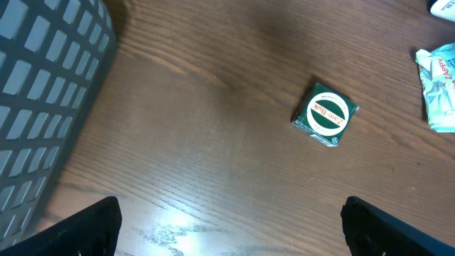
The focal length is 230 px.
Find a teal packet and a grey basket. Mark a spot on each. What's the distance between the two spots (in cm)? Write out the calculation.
Teal packet: at (435, 61), depth ≈ 31.5 cm
Grey basket: at (57, 35), depth ≈ 19.1 cm
Offset across the image ≈ 42.8 cm
Depth offset = 31.5 - 19.1 = 12.4 cm
Total distance = √(offset across the image² + depth offset²) = √(42.8² + 12.4²) = 44.6 cm
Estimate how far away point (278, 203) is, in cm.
31.1
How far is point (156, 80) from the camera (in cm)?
31.6
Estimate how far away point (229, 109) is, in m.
0.32
